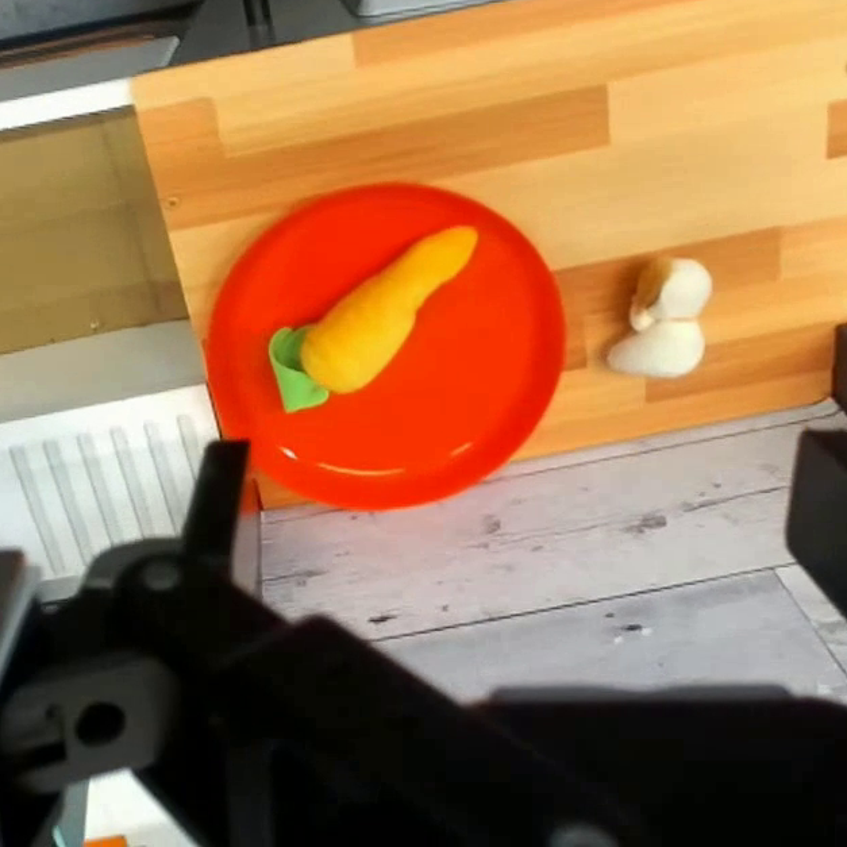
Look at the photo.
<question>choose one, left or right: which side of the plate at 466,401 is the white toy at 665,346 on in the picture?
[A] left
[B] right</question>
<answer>B</answer>
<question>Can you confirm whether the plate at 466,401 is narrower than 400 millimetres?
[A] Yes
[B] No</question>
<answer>A</answer>
